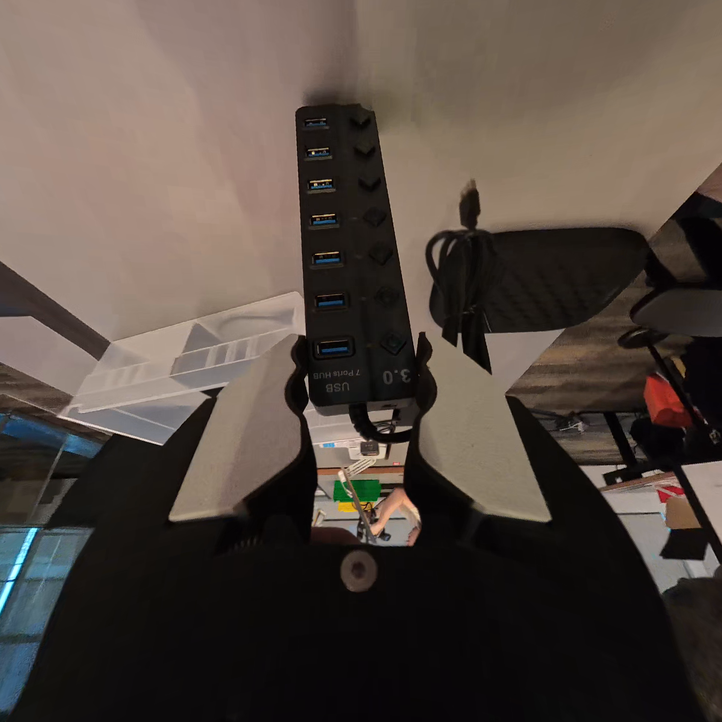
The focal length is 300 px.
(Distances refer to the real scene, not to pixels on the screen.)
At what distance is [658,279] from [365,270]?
2.608 ft

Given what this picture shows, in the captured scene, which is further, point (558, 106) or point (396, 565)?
point (558, 106)

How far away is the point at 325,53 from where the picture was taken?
15.9 cm

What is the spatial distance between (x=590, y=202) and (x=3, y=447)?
5216mm

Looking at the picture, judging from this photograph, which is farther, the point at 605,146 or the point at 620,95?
the point at 605,146

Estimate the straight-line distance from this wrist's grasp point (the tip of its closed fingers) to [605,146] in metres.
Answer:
0.215

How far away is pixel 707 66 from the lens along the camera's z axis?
166 millimetres

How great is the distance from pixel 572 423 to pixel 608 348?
4.755 ft

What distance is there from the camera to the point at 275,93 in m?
0.173

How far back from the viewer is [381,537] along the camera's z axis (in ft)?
8.835

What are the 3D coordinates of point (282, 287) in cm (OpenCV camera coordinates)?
(-7.9, -7.4, 30.5)

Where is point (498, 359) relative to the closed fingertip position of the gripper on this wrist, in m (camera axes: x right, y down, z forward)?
(0.200, 0.008, 0.297)

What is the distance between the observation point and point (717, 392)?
1.077 meters

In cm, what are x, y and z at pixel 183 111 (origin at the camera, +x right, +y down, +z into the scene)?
(-10.5, -14.8, 17.9)

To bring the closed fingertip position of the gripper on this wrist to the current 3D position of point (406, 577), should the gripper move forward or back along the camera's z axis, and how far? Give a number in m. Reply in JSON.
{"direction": "back", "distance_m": 0.094}

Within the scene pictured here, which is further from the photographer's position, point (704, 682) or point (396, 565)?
point (704, 682)

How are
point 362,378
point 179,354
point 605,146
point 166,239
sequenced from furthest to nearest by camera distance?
point 179,354 → point 166,239 → point 605,146 → point 362,378

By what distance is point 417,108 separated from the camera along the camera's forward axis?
7.11 inches

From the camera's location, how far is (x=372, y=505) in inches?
74.83

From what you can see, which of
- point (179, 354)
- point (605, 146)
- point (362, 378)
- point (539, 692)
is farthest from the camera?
point (179, 354)

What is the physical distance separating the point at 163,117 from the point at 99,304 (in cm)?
22.9

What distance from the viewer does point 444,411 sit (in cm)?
8.5

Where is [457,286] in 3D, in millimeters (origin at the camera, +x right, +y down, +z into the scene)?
(49, -38, 154)

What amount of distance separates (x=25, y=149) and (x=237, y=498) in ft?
0.930

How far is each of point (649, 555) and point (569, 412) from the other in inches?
120.00

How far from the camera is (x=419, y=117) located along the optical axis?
0.184 meters

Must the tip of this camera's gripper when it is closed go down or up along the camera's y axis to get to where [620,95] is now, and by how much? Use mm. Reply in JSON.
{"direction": "up", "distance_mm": 144}
